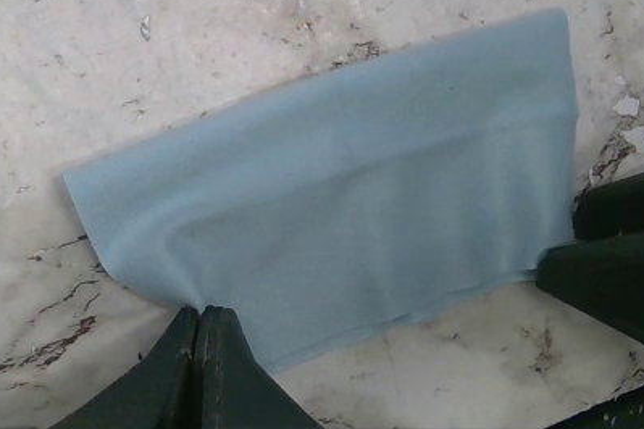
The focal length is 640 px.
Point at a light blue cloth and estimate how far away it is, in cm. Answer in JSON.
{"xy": [380, 191], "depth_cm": 16.0}
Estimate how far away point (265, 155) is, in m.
0.152
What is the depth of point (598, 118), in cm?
17.9
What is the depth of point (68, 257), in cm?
14.4
